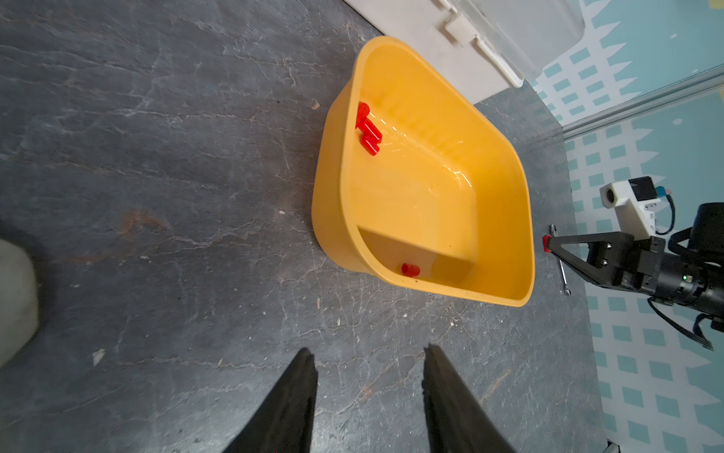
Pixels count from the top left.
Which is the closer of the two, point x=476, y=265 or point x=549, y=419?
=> Point x=476, y=265.
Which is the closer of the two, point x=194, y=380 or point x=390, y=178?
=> Point x=194, y=380.
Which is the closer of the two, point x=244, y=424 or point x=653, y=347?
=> Point x=244, y=424.
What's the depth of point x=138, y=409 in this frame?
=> 12 centimeters.
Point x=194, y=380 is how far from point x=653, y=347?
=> 83 centimeters.
